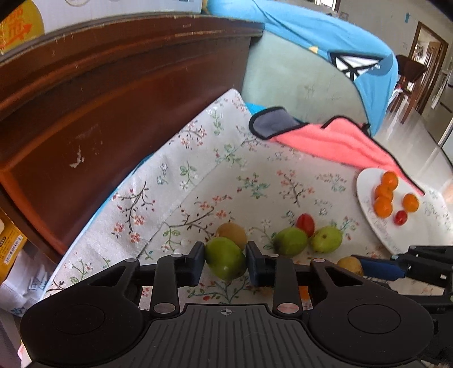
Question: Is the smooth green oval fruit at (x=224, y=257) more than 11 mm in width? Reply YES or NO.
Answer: YES

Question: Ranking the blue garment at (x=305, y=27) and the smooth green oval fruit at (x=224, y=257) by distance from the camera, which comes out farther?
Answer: blue garment

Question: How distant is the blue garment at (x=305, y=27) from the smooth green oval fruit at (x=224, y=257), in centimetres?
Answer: 42.1

